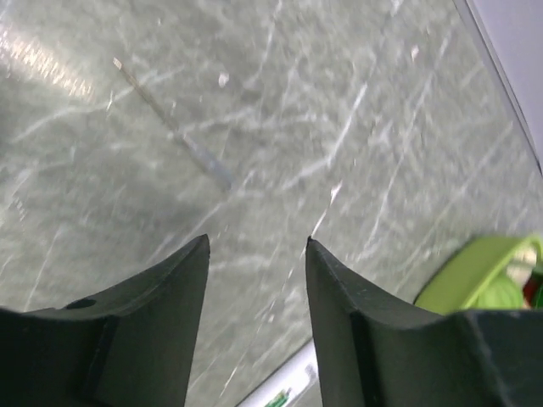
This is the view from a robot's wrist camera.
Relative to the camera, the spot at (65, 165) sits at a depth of 0.24 meters.
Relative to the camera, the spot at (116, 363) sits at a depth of 0.06 meters.
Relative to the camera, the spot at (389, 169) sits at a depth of 0.42 meters.
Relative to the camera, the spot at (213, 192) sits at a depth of 0.30 meters.
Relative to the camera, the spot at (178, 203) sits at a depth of 0.29 meters.
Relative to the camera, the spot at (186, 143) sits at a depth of 0.28 meters.
